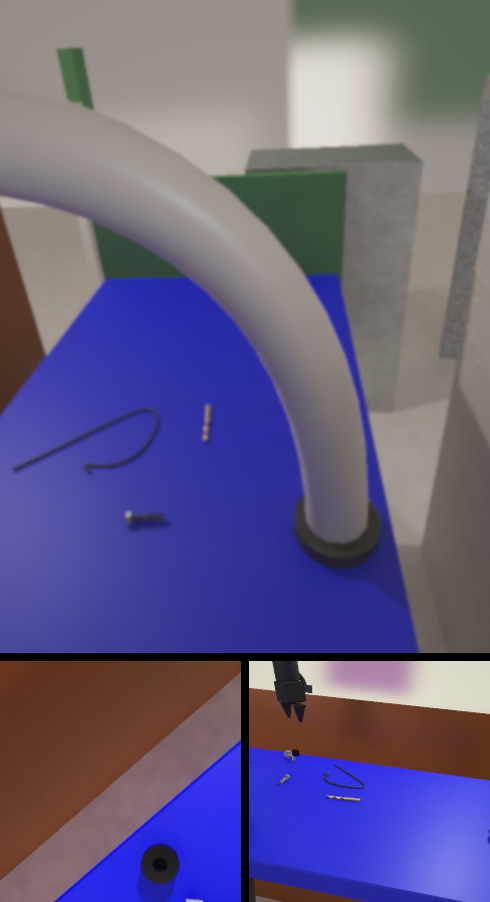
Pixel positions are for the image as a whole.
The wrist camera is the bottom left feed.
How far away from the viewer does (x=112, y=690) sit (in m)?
0.539

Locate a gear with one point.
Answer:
(160,872)

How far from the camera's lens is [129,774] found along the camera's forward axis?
45.65 inches

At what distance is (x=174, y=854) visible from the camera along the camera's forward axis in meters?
0.176

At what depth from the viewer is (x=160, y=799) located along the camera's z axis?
1.135 m

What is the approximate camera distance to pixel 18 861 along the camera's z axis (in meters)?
1.134

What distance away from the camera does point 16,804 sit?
2.162ft

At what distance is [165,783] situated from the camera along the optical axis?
1138mm

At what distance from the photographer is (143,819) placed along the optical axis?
3.726ft
